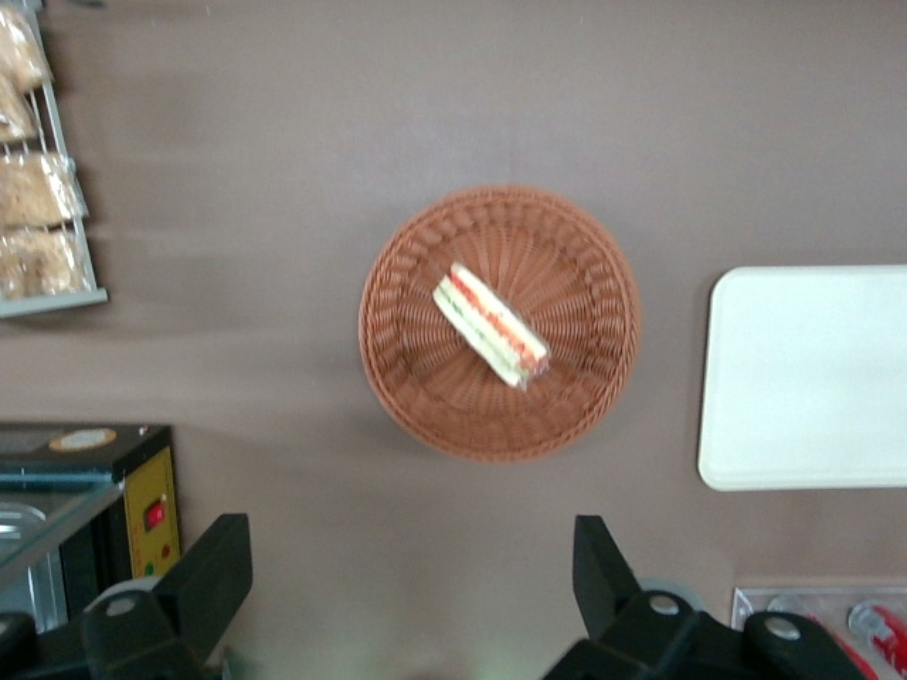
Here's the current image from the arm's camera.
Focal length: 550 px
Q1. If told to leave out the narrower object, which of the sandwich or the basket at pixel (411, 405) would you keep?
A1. the basket

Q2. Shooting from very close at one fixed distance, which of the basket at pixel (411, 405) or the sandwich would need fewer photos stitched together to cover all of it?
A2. the sandwich

